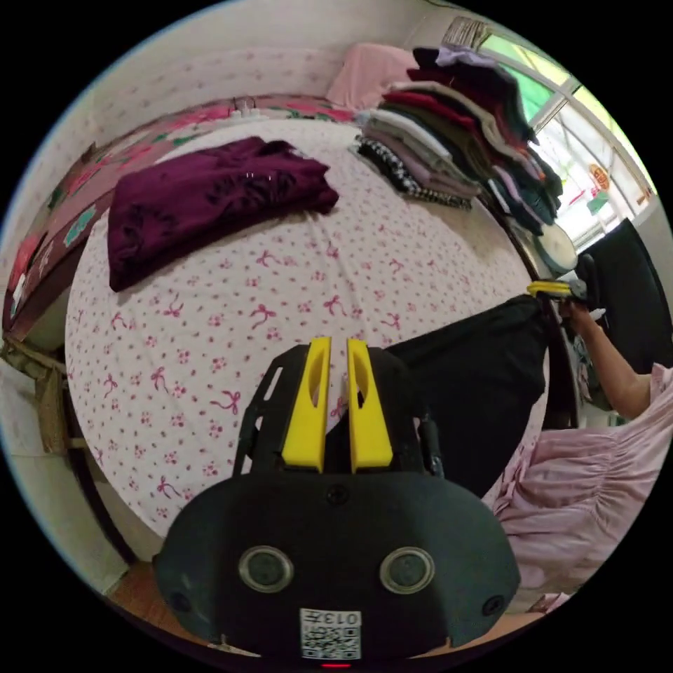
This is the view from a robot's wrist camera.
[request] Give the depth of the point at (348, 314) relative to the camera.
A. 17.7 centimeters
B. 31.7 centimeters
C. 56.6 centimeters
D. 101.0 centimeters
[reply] B. 31.7 centimeters
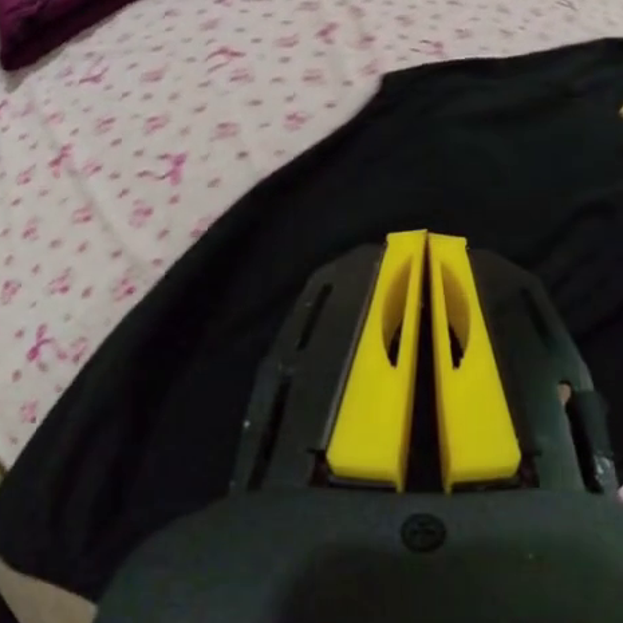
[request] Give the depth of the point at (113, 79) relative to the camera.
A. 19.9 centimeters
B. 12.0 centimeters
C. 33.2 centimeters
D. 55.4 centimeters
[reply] C. 33.2 centimeters
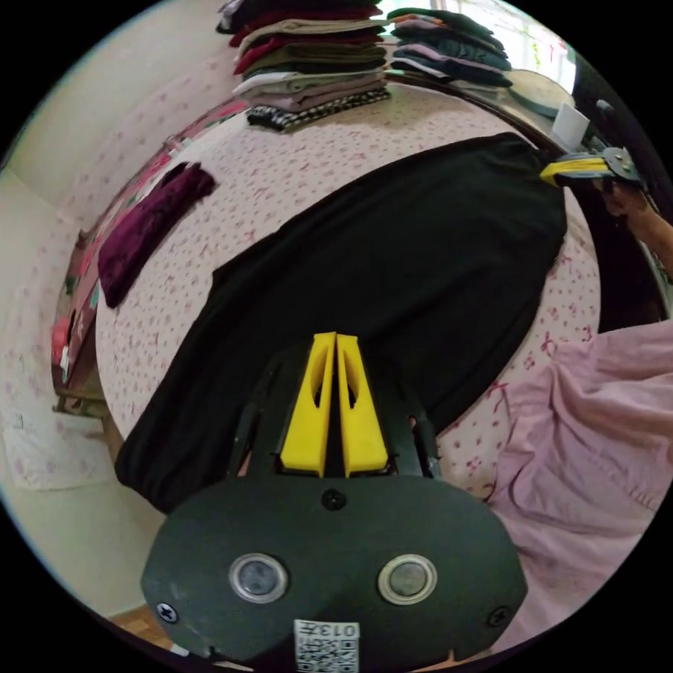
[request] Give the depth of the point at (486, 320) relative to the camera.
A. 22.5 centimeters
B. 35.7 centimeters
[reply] A. 22.5 centimeters
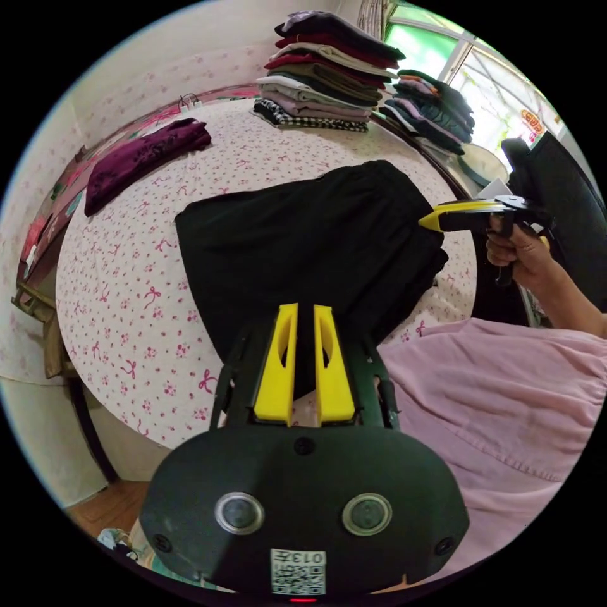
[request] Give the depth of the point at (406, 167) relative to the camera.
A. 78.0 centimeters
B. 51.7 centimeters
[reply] B. 51.7 centimeters
